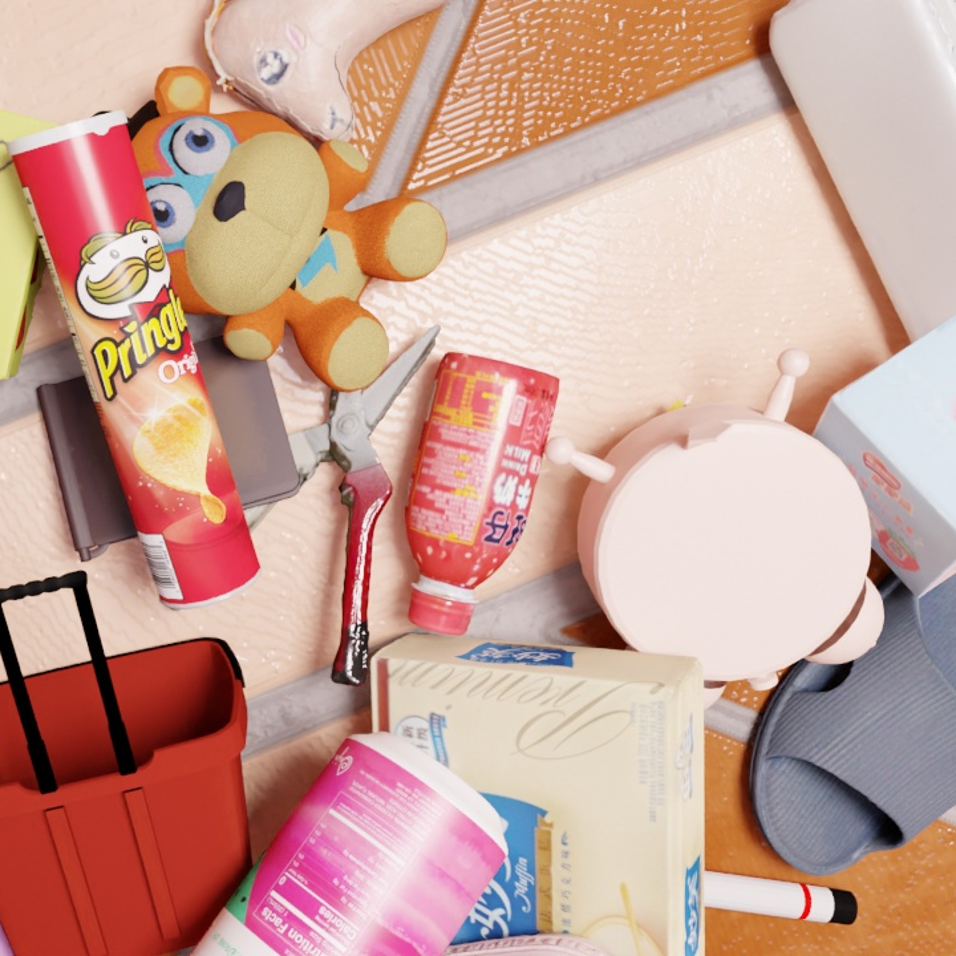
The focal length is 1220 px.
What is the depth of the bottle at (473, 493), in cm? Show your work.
Opposite edges: (502, 360), (434, 632)
True size across the line of sight ≈ 14.0 cm
Size in the image = √((502 - 434)² + (632 - 360)²) = 280 px
Distance from the camera = focal length · true size / size in the image = 1220 · 14.0 / 280 = 61.0 cm
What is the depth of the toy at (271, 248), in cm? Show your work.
Opposite edges: (136, 131), (427, 275)
True size across the line of sight ≈ 15.4 cm
Size in the image = √((427 - 136)² + (275 - 131)²) = 325 px
Distance from the camera = focal length · true size / size in the image = 1220 · 15.4 / 325 = 57.8 cm
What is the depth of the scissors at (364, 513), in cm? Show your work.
Opposite edges: (427, 329), (349, 685)
True size across the line of sight ≈ 18.4 cm
Size in the image = √((427 - 349)² + (685 - 329)²) = 364 px
Distance from the camera = focal length · true size / size in the image = 1220 · 18.4 / 364 = 61.7 cm
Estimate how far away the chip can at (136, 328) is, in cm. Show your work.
Opposite edges: (63, 127), (211, 602)
True size across the line of sight ≈ 22.0 cm
Size in the image = √((211 - 63)² + (602 - 127)²) = 498 px
Distance from the camera = focal length · true size / size in the image = 1220 · 22.0 / 498 = 53.9 cm
